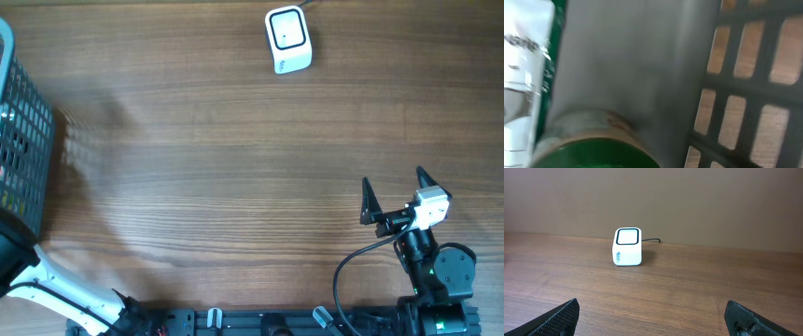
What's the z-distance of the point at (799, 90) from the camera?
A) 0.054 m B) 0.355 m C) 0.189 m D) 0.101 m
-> D
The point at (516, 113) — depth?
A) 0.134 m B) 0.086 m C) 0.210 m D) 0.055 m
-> A
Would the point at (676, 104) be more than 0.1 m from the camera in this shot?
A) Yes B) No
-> A
